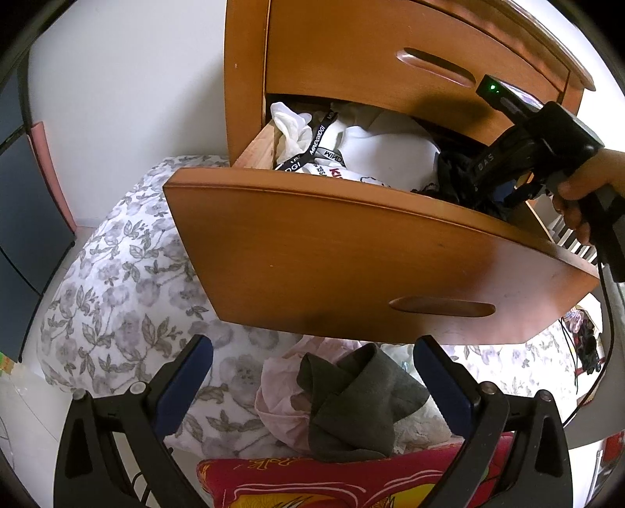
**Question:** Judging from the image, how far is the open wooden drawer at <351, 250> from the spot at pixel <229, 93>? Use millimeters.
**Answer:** 241 millimetres

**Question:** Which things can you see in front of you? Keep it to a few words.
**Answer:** Wooden drawers, clothes, floral fabric, a hand, black grippers

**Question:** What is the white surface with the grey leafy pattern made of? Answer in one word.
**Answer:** Fabric

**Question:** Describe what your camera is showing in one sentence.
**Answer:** A wooden drawer stands open with clothes inside while a hand holds a black device over it, and black gripper fingers are near folded cloths on a floral fabric below.

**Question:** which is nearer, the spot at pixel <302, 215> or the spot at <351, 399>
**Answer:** The spot at pixel <302, 215>

